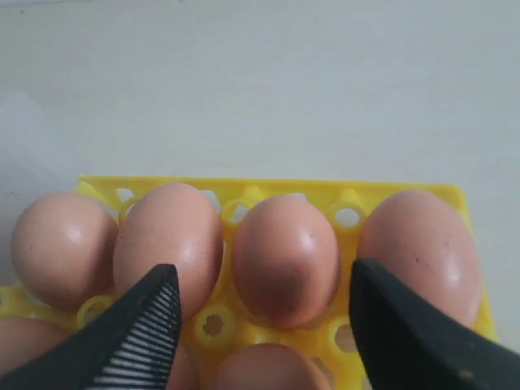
how to center the jaws on the brown egg? left or right, up or down, how much
Answer:
Move the gripper 0.8 cm to the right and 0.2 cm up.
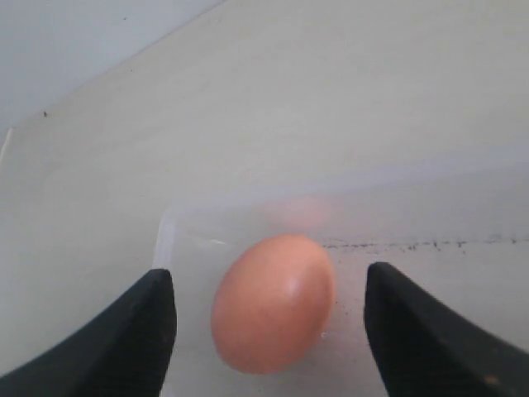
how to center the jaws on the single brown egg at 273,302? left or right, up or down, how much
Answer:
Move the gripper 0.2 cm to the right and 1.6 cm down.
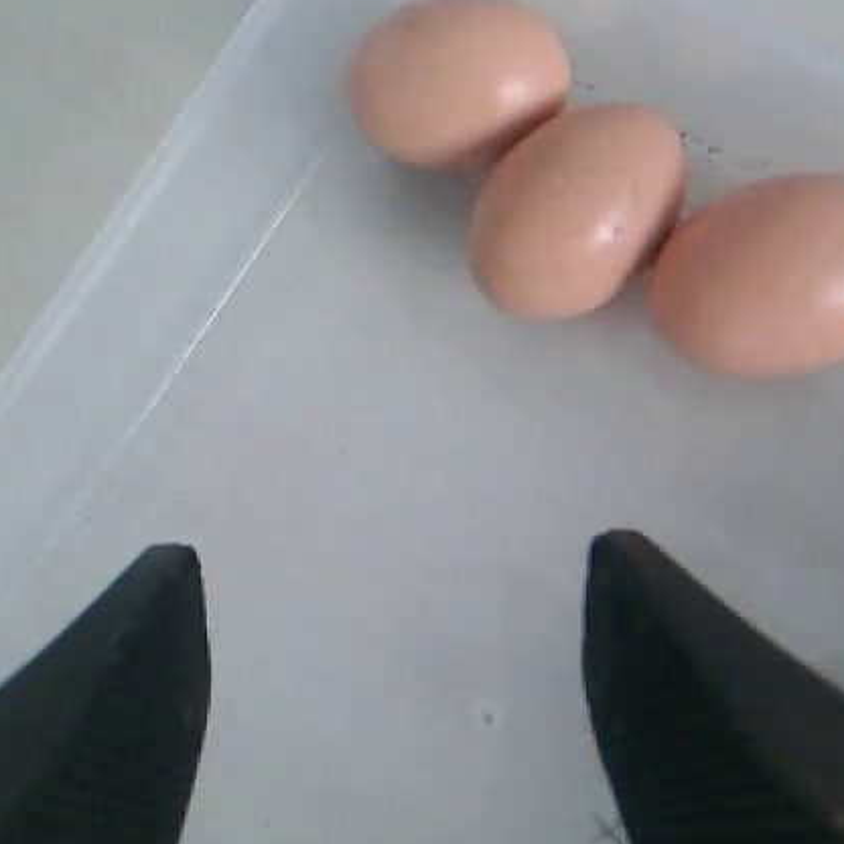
how to center the jaws on the eggs at 577,214? left or right, up or down, how much
Answer:
Move the gripper 4.2 cm to the right and 2.2 cm up.
